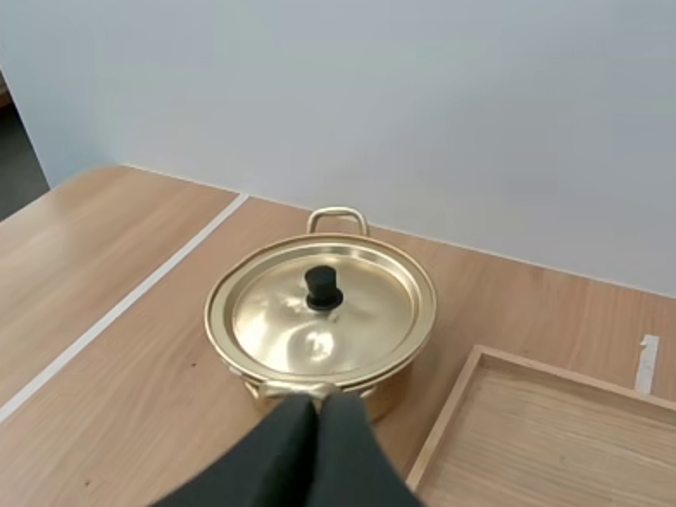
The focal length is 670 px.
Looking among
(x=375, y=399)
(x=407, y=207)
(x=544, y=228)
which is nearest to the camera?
(x=375, y=399)

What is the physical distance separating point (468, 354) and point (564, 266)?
149mm

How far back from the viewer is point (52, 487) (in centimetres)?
47.8

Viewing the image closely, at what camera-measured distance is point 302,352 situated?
0.461 m

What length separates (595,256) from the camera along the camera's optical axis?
59.6cm

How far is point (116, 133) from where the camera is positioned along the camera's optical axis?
0.816 m

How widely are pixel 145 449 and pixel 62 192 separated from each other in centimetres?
41.6

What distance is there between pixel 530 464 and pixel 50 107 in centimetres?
70.2

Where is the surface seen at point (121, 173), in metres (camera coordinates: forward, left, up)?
(0.832, 0.259, 0.097)

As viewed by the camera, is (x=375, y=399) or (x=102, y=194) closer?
(x=375, y=399)

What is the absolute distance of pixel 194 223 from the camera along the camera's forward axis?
28.84 inches

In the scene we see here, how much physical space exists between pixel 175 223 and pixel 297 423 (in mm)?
657

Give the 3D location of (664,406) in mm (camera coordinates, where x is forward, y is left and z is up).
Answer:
(458, -233, -109)

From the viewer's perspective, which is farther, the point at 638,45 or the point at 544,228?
the point at 544,228

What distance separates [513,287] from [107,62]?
49.7 centimetres

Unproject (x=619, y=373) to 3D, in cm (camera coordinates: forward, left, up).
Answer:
(51.7, -22.6, -9.6)

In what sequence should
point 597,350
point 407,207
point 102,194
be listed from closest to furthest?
point 597,350, point 407,207, point 102,194

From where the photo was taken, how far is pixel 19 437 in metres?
0.515

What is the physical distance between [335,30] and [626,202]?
294mm

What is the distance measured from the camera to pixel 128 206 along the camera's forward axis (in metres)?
0.771

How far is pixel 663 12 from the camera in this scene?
449 mm

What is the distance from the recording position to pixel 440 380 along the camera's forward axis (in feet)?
1.728

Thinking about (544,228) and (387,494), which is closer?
(387,494)
